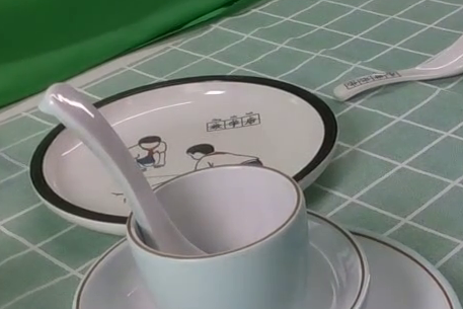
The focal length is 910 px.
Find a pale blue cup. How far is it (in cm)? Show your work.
Pixel: (228, 294)
Edges: (148, 289), (307, 250)
Apparent span = sqrt((307 - 148)^2 + (289 - 250)^2) = 164 px
Actual span: about 6.5 cm
Distance = focal length * actual span / apparent span = 910 * 6.5 / 164 = 36.1 cm
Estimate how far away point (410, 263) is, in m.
0.448
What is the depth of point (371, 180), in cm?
55.5
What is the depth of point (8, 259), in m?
0.514
